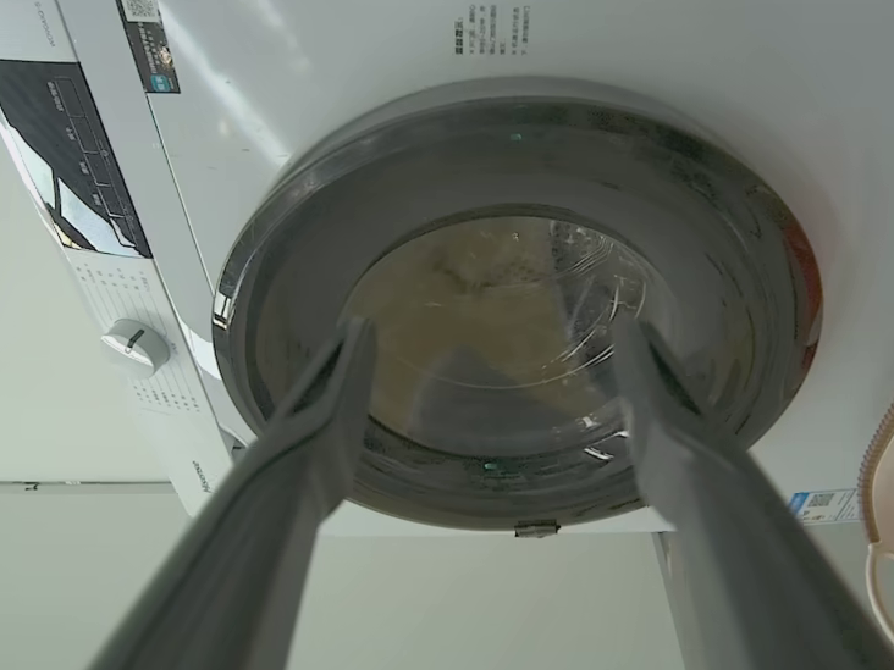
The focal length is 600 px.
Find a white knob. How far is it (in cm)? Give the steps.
Location: (134, 345)
Endpoints: (114, 325), (158, 369)
Apparent size = √((158 - 114)² + (369 - 325)²) = 62 px
Actual size ≈ 5.2 cm
Distance = focal length · actual size / apparent size = 600 · 5.2 / 62 = 50.3 cm
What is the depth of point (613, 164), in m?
0.374
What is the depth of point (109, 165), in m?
0.420
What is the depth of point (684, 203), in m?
0.396
